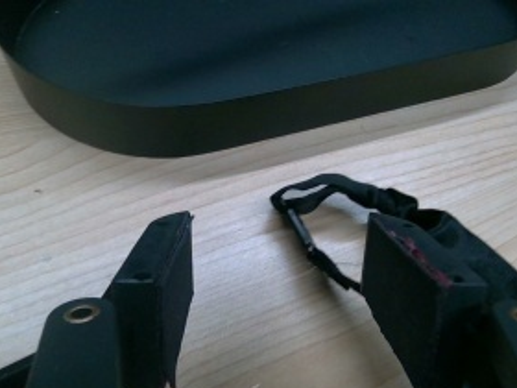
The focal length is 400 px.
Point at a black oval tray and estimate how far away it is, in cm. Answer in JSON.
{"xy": [163, 78], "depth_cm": 19.3}
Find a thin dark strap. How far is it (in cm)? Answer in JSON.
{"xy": [388, 200], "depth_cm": 14.9}
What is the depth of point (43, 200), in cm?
15.6
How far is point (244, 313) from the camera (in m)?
0.140
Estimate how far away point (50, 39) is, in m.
0.201
